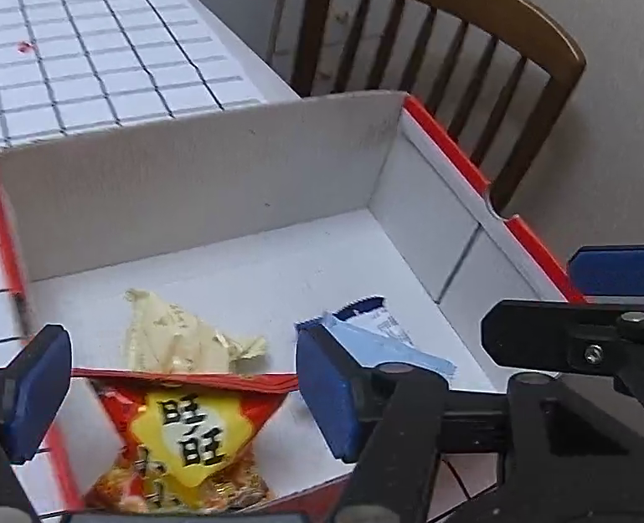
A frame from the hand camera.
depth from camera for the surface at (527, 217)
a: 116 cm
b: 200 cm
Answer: a
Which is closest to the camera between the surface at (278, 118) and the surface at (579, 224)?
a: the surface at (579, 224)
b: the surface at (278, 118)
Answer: b
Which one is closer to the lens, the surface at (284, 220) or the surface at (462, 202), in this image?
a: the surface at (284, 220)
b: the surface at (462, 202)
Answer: b
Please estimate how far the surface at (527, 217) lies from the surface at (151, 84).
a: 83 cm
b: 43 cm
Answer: a
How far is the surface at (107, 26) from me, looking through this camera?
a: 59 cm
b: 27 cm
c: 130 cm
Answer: a
